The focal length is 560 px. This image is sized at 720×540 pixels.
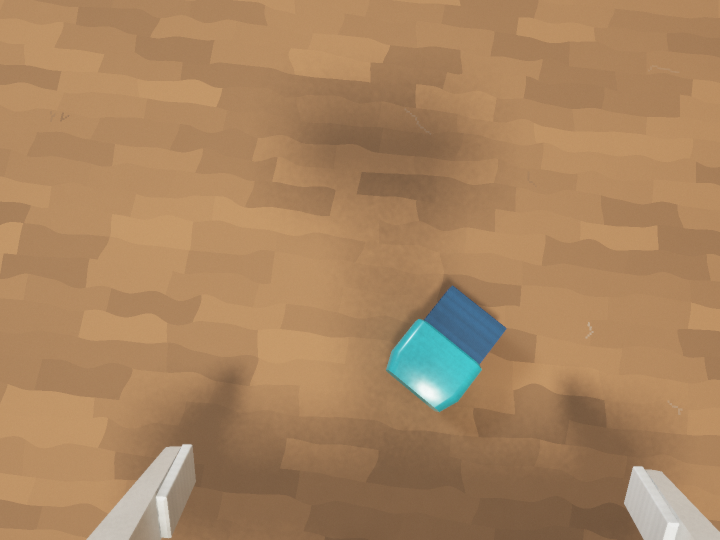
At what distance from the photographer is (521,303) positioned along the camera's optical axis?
186mm

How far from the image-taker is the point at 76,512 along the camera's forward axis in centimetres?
16.9

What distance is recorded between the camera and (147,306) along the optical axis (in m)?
0.182

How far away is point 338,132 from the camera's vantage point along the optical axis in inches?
7.74

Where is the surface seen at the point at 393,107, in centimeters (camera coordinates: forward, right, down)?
(19.9, 1.2, -5.8)

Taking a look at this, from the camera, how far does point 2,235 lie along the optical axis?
18.6cm

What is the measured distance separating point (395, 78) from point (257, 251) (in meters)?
0.080

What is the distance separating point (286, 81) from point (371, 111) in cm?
3.3

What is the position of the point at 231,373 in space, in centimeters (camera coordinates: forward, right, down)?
(17.9, -4.1, 3.3)

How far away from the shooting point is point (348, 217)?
19.0cm

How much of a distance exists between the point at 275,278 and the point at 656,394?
13.0cm

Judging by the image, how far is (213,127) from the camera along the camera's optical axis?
19.6 cm

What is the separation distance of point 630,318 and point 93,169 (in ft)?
0.620

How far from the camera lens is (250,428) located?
0.576ft

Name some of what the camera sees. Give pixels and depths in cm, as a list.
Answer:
- plug [444, 350]: 16.7 cm

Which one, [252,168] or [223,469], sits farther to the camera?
[252,168]

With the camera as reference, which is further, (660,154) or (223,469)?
(660,154)
